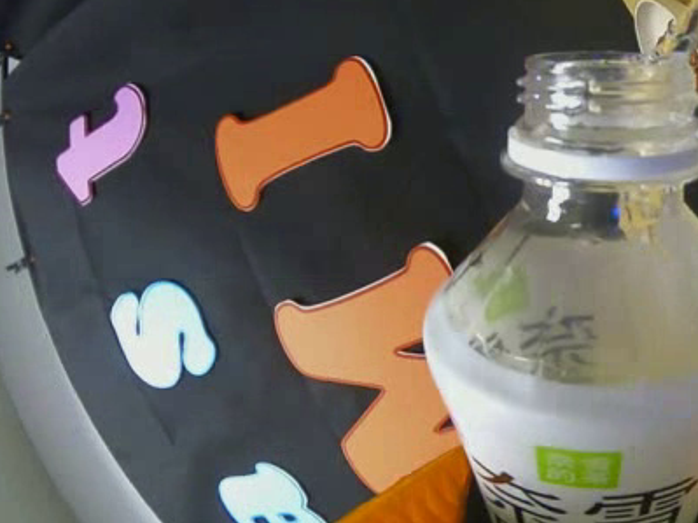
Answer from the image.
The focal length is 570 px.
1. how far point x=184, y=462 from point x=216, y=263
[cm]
about 45.6 cm
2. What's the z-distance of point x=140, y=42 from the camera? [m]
about 1.059 m
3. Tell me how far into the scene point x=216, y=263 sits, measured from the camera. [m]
about 0.954 m
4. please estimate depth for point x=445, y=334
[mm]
about 89 mm
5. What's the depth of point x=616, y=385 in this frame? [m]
about 0.069 m
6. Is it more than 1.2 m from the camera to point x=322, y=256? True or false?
false
